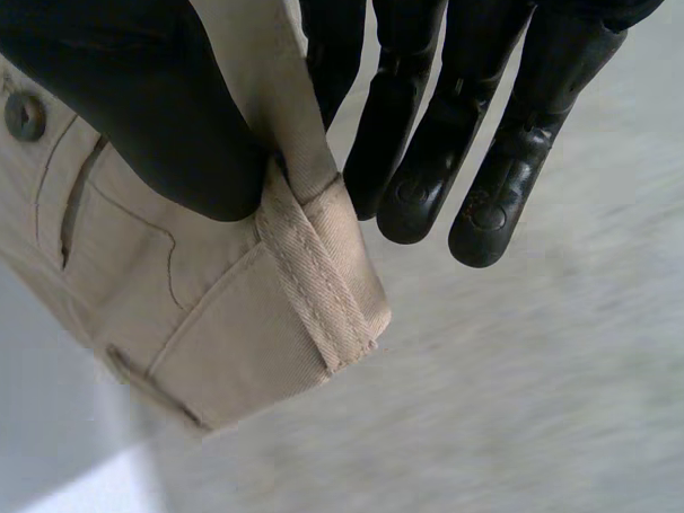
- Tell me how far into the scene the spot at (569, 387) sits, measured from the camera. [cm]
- That's 53.3 cm.
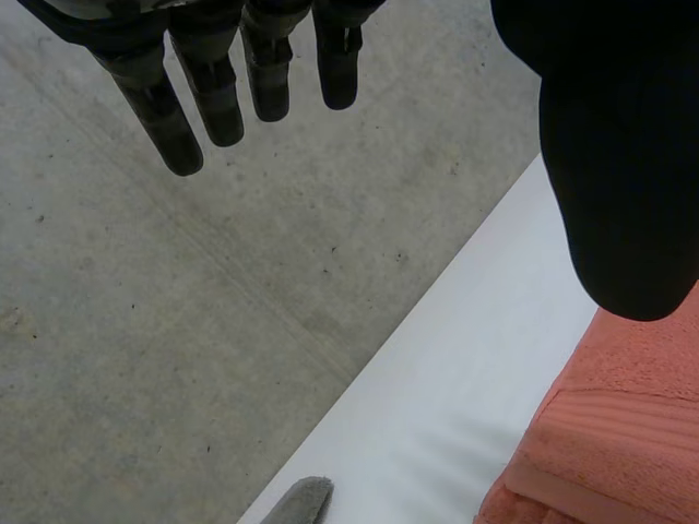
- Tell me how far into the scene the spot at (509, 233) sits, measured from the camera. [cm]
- That's 63.5 cm.
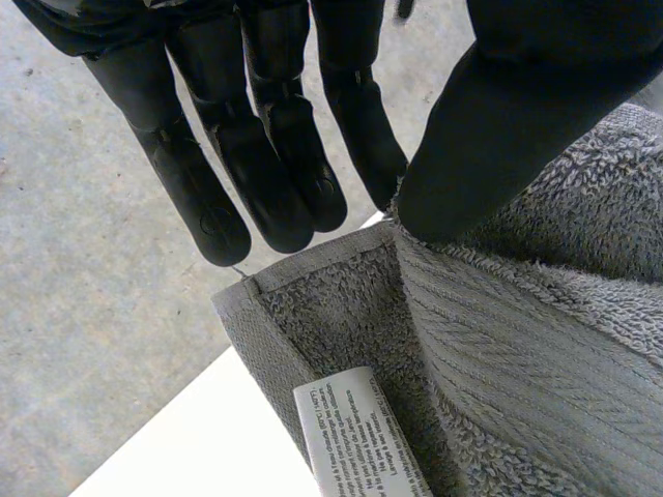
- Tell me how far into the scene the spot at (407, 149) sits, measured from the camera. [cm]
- That's 81.1 cm.
